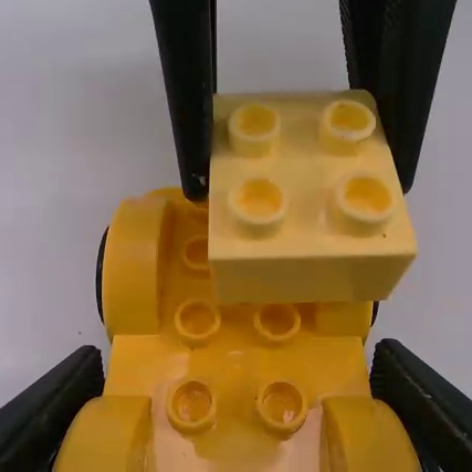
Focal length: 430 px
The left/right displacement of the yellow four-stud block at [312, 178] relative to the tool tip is 0.5 in right.
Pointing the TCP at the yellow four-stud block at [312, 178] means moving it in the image up.
